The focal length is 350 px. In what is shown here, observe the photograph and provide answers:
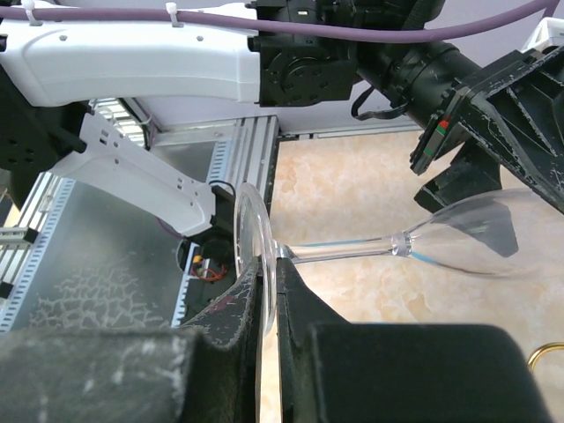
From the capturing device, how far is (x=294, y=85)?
26.1cm

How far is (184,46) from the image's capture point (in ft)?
0.787

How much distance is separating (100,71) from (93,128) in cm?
10.2

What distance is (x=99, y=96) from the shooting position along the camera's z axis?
0.271 meters

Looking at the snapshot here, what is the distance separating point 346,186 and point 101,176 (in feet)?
1.303

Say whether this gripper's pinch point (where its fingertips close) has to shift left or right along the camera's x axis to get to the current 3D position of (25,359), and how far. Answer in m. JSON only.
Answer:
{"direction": "left", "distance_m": 0.020}

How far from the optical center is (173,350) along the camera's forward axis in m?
0.033

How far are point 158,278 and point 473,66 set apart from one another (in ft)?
1.855

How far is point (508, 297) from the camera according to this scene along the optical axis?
46.7 centimetres

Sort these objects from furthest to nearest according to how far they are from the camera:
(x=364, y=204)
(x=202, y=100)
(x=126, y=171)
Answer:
(x=202, y=100)
(x=364, y=204)
(x=126, y=171)

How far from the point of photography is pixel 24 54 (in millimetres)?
233

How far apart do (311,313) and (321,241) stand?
1.624ft

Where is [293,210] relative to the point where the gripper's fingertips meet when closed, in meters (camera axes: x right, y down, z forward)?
(0.025, -0.028, 0.471)

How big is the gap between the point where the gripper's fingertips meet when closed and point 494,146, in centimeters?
14.4

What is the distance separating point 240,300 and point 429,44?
0.786ft

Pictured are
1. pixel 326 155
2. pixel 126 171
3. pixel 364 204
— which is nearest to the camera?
pixel 126 171

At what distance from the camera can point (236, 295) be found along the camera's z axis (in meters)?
0.099

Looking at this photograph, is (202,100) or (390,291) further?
(202,100)

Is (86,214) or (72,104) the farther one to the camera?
(86,214)

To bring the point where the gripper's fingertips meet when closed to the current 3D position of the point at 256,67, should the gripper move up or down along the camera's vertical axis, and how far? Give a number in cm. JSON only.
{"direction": "up", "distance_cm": 12.7}

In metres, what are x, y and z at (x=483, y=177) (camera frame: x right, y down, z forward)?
(0.152, -0.028, 0.258)

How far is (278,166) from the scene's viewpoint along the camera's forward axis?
674 mm

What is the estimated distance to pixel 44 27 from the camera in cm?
23.2

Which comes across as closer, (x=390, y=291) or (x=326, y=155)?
(x=390, y=291)

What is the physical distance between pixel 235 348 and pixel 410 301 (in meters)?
0.508

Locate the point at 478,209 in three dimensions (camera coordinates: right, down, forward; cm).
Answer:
(13.7, -0.4, 24.0)

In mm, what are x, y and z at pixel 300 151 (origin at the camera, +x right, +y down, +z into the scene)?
(37, -124, 679)
